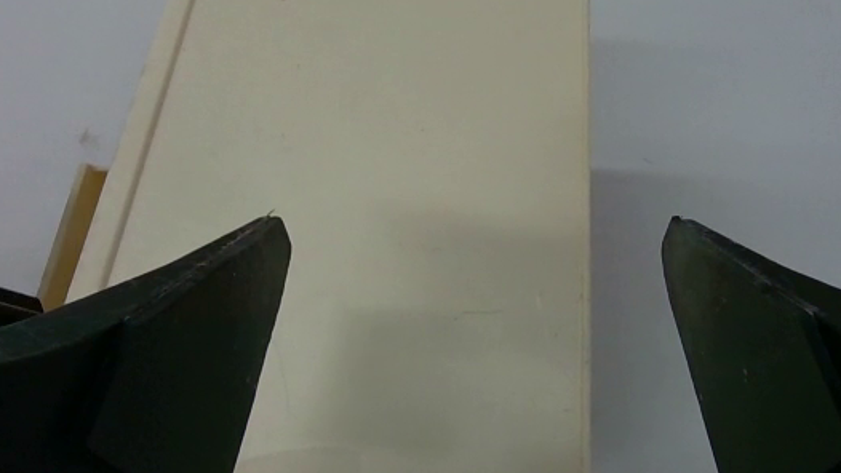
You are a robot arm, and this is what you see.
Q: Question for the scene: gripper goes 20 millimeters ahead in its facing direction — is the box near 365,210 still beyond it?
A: yes
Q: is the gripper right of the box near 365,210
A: yes
